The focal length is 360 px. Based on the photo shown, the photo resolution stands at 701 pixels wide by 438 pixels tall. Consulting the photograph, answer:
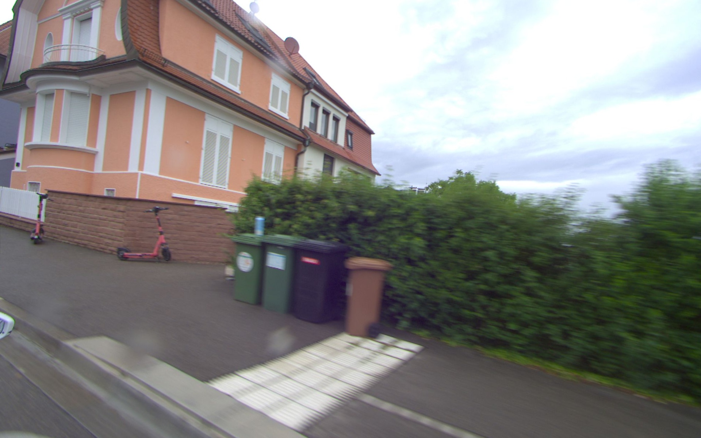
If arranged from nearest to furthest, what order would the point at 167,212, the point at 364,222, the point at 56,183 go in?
the point at 364,222 → the point at 167,212 → the point at 56,183

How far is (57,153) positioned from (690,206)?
53.8 ft

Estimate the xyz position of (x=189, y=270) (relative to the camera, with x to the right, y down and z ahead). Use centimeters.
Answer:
(-342, 84, 757)

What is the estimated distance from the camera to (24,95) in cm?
1481

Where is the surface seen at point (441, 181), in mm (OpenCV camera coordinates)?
(7127, -3594, 28710)

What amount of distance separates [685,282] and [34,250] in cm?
1177

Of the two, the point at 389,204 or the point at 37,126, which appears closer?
the point at 389,204

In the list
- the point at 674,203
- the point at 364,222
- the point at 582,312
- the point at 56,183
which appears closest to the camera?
the point at 674,203

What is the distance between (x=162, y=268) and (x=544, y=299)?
711cm

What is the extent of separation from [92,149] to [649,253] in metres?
15.6

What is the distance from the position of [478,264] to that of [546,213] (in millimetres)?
1061

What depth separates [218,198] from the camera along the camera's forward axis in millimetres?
14635

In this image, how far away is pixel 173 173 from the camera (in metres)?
12.8

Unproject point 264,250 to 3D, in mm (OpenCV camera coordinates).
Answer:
(-1294, 312, 5289)

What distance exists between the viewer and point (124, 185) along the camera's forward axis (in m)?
12.1

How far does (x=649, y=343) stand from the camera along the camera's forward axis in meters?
3.71

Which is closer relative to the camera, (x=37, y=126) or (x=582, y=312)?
(x=582, y=312)

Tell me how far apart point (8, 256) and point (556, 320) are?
994 cm

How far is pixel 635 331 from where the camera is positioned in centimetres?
392

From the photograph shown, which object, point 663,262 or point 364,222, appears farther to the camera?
point 364,222

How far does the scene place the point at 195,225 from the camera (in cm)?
910

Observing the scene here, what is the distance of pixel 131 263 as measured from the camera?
791 centimetres

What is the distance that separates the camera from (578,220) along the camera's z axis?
441 cm
